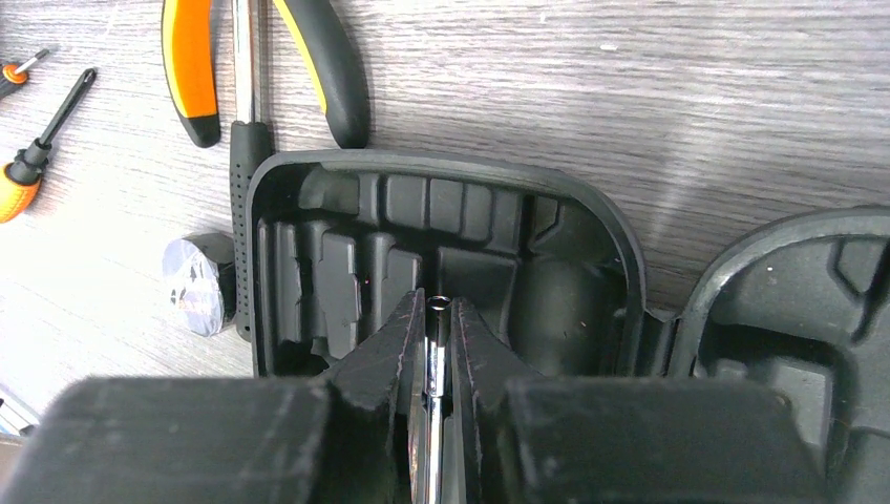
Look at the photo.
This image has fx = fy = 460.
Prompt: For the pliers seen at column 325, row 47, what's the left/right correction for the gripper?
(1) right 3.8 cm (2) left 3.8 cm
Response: 2

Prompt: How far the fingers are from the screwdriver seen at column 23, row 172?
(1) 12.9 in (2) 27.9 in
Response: 1

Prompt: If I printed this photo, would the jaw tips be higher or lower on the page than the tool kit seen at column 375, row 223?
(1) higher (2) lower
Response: 2

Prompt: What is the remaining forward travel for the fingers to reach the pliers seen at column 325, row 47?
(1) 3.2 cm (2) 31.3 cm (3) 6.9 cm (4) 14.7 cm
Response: 3

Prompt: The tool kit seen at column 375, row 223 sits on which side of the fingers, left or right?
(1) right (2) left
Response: 2

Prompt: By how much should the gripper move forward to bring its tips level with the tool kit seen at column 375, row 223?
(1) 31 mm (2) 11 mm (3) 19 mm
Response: 1

